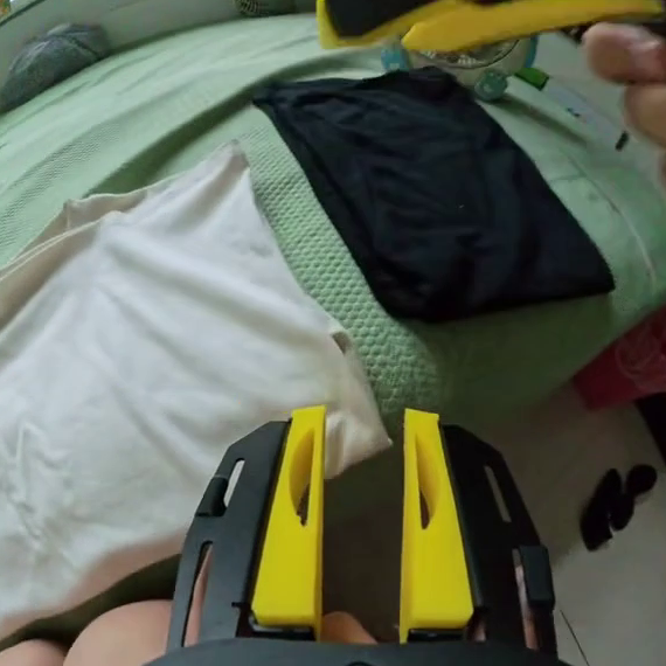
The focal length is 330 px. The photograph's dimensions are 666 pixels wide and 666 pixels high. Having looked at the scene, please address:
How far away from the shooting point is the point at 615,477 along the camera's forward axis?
2.115 feet

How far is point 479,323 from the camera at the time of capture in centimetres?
23.2

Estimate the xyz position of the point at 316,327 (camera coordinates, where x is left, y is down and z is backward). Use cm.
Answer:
(1.0, -0.4, -20.5)

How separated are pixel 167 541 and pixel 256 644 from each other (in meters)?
0.145

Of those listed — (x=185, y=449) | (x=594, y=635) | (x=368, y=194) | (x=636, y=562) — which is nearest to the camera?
(x=185, y=449)

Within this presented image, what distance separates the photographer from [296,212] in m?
0.267

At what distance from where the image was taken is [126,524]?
0.145m

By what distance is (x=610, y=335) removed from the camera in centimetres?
29.5

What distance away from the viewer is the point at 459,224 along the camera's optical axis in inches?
9.90

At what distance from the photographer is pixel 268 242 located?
0.799 ft

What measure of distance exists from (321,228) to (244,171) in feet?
0.347

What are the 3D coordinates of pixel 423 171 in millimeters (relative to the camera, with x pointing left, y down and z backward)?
(-78, -154, -287)

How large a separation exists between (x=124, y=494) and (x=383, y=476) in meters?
0.171

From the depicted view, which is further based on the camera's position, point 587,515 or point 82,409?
point 587,515

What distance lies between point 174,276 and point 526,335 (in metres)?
0.277

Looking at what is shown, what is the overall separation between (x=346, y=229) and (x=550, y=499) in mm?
809

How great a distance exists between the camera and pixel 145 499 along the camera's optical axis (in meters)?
0.152

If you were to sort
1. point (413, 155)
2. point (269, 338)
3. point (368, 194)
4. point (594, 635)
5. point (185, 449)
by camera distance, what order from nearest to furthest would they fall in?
point (185, 449) < point (269, 338) < point (368, 194) < point (413, 155) < point (594, 635)

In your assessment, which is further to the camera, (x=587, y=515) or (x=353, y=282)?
(x=587, y=515)

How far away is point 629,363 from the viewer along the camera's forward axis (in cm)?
56.3

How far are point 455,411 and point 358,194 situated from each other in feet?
0.600

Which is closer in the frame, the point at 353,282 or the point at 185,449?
the point at 185,449

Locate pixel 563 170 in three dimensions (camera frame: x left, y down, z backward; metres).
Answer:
(-0.318, -0.266, -0.390)
